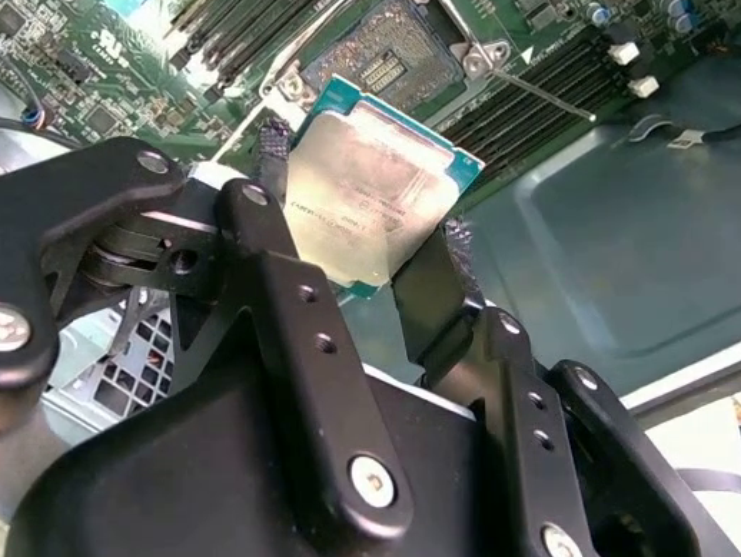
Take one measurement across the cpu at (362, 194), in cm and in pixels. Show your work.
Physical span ≈ 4.2 cm
Edges: (291, 151), (427, 233)
Span in pixels = sqrt((427 - 291)^2 + (233 - 151)^2) = 159 px
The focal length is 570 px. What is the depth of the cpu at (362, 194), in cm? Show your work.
Depth = focal length * physical span / span in pixels = 570 * 4.2 / 159 = 15.1 cm
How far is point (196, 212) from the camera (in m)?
0.107
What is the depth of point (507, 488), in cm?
7.6
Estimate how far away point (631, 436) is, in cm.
10.2
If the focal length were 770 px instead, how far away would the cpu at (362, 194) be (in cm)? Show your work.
Depth = focal length * physical span / span in pixels = 770 * 4.2 / 159 = 20.3 cm
